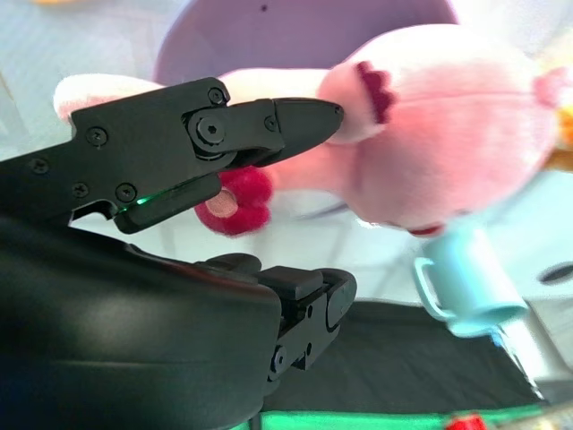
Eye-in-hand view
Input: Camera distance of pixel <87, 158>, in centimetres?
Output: 6.7 centimetres
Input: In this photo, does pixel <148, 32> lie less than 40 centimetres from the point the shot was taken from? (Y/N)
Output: Y
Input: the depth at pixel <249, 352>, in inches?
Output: 3.1 inches
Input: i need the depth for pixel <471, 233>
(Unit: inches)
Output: 15.0 inches
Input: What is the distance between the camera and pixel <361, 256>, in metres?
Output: 0.423 metres
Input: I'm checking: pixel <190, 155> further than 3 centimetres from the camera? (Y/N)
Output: Y
